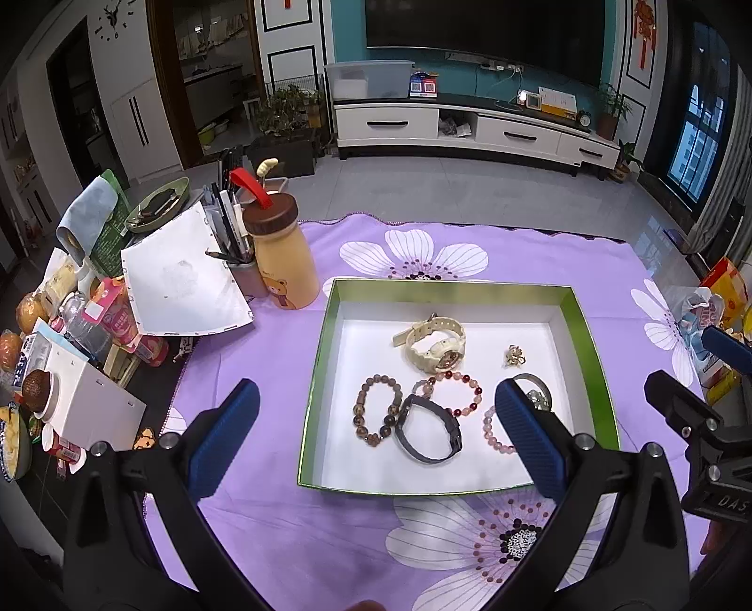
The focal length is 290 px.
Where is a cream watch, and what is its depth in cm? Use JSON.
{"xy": [445, 353], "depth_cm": 27.9}
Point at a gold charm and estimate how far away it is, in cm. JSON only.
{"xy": [515, 359], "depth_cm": 29.4}
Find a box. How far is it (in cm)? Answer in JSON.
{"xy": [531, 317], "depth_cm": 32.5}
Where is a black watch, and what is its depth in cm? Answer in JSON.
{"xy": [452, 427], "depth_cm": 24.8}
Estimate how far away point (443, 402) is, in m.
0.281
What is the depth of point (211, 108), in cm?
221.3
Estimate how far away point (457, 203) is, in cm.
133.7
